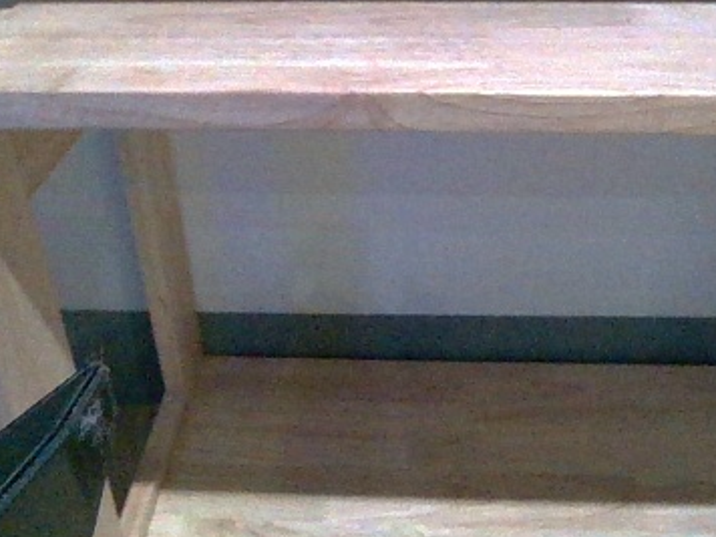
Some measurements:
For this image, determine the depth of point (x=41, y=342). Measure in mm. Use a full sentence.
=> Point (x=41, y=342) sits 414 millimetres from the camera.
Using depth, how far is point (x=610, y=7) from point (x=129, y=248) in mm? Use a full sentence.
=> The 3D distance between point (x=610, y=7) and point (x=129, y=248) comes to 467 millimetres.
How much further away from here is point (x=318, y=451) than point (x=93, y=373) in mm? Use a full sentence.
=> Relative to the camera, point (x=318, y=451) is deeper than point (x=93, y=373) by 579 millimetres.
How far from the camera would you say point (x=610, y=7) is in mm? Use a full sentence.
=> Point (x=610, y=7) is at a depth of 365 millimetres.
